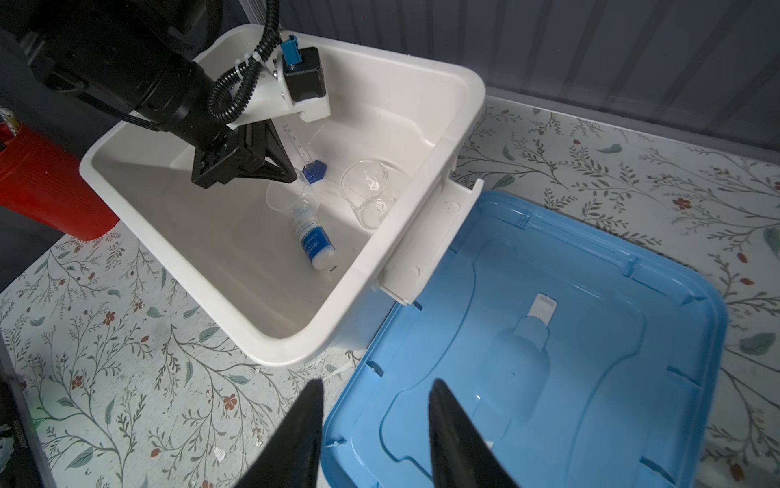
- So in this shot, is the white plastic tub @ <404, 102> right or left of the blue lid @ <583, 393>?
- left
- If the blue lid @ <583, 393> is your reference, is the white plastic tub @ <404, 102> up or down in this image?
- up
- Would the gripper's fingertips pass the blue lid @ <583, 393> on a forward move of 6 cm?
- no
